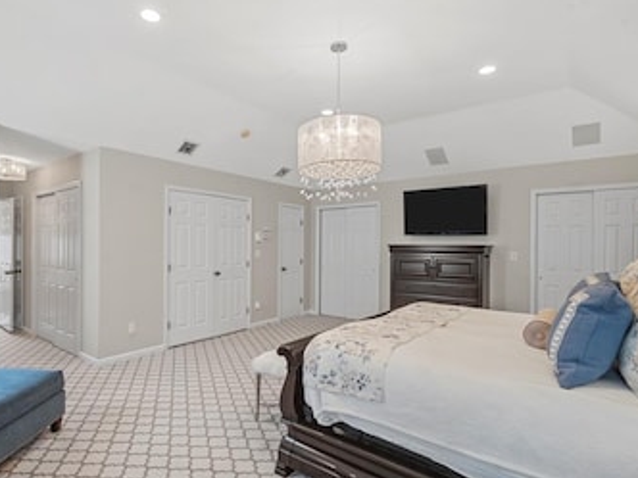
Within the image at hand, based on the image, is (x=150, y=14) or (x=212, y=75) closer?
(x=150, y=14)

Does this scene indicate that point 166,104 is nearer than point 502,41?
No

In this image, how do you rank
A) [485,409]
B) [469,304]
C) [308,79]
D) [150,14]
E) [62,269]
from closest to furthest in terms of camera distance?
[485,409] < [150,14] < [308,79] < [62,269] < [469,304]

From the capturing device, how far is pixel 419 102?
434 centimetres

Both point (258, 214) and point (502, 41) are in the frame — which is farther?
point (258, 214)

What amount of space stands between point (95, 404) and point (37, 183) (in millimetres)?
3351

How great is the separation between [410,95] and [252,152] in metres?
2.08

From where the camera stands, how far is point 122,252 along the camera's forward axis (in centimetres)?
412

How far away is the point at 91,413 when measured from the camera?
2.77 metres

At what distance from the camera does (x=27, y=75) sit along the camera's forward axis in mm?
2956

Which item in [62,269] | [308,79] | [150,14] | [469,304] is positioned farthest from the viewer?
[469,304]

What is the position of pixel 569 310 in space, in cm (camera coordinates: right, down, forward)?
(100, 29, 176)

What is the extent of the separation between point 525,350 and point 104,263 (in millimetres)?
3733

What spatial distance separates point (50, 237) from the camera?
15.1 feet

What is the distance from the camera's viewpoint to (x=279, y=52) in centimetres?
306

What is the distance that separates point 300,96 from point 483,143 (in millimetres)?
2408

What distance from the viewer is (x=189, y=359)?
4.23m

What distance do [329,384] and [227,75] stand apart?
2.77 meters

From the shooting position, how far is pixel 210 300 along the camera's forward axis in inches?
203

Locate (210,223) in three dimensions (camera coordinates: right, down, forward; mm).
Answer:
(-1488, -205, 5190)

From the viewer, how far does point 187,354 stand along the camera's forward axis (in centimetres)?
444

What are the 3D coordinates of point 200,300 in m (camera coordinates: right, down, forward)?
(-1.57, 0.78, 5.03)

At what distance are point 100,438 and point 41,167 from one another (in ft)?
12.8
